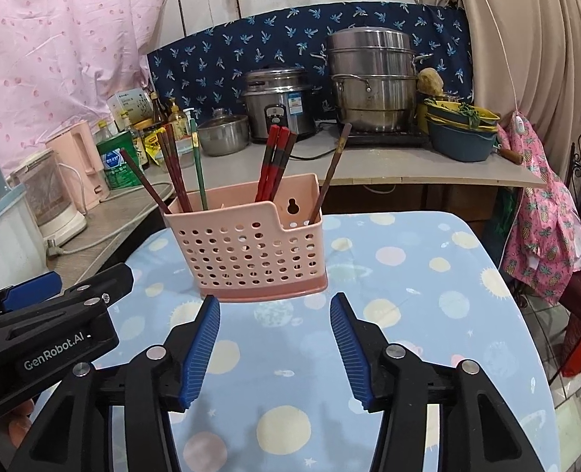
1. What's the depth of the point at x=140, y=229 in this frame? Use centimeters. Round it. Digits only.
56
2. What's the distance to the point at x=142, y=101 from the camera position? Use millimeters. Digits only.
972
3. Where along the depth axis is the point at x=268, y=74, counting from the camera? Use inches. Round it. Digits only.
29
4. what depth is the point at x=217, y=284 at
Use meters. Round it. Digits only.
0.35
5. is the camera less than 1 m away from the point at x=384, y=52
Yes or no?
Yes.
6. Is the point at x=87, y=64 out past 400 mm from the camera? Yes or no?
Yes.
